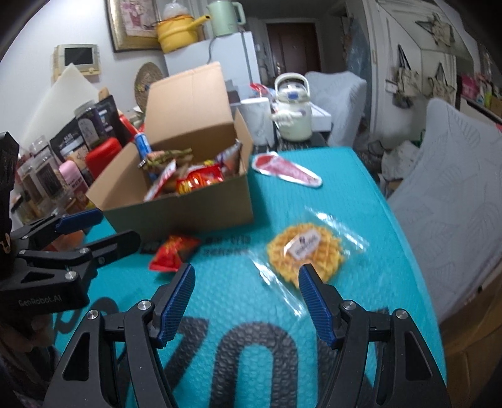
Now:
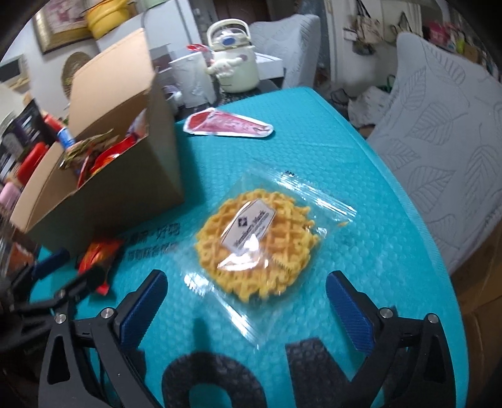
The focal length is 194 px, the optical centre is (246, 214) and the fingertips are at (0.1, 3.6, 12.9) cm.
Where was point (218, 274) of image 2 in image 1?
[283, 269]
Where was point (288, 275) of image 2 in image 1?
[325, 274]
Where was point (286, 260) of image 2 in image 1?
[325, 266]
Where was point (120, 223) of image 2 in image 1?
[196, 227]
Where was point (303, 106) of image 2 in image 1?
[344, 166]
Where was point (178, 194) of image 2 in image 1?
[251, 217]
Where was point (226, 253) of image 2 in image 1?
[289, 257]
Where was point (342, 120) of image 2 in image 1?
[371, 181]
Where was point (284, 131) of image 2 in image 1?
[328, 184]
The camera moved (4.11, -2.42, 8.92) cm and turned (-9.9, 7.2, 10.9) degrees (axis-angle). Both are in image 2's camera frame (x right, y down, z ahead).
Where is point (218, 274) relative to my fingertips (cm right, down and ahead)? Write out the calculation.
Same point in image 1: (283, 269)
Lens distortion: small
Corrected for the turn = (283, 269) rotated by (9.9, -7.2, -10.9) degrees = (264, 228)
Shift in x = 264 - 218 = 46 px
Pixels from centre = 264 - 246 = 18 px
Depth = (focal length · move right - pixels from centre · move ahead) / shift = (194 · 4.11 - 18 · 8.92) / 46 = (797.34 - 160.56) / 46 = 636.78 / 46 = 13.8 cm
Right of the camera ≈ -2.1 cm
Down from the camera ≈ 4.4 cm
From the fingertips = (right, down, depth) - fingertips = (-2.1, 4.4, 13.8) - (0.1, 3.6, 12.9) = (-2.2, 0.8, 0.9) cm
Would closing now pinch that exact spot? maybe
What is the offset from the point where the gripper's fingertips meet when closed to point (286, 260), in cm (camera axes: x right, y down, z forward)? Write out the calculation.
Same point in image 1: (325, 266)
Lens distortion: small
Corrected for the turn = (325, 266) rotated by (9.9, -7.2, -10.9) degrees = (301, 218)
Shift in y = 218 - 260 = -42 px
Pixels from centre = 218 - 214 = 4 px
Depth = (focal length · move down - pixels from centre · move ahead) / shift = (194 · (-2.42) - 4 · 8.92) / (-42) = (-469.48 - 35.68) / (-42) = -505.16 / (-42) = 12.0 cm
Right of the camera ≈ 2.6 cm
Down from the camera ≈ 3.0 cm
From the fingertips = (right, down, depth) - fingertips = (2.6, 3.0, 12.0) - (0.1, 3.6, 12.9) = (2.5, -0.6, -0.9) cm
Would closing now pinch that exact spot? maybe
